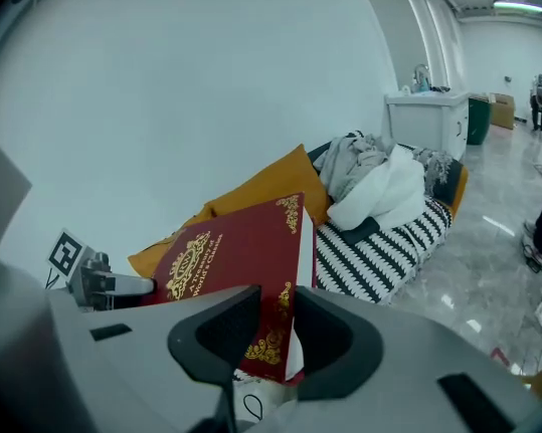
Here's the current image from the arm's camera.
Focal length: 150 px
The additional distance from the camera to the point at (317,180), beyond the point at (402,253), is 25.2 centimeters.
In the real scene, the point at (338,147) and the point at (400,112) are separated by 69.7 centimeters, point to point.
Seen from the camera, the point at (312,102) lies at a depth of 67.6 centimeters.
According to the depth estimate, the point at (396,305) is 56.0 centimeters from the camera.
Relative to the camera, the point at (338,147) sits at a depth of 71.6 centimeters.
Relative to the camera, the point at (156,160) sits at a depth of 57.7 centimeters.
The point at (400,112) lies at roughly 73.9 centimeters from the camera.
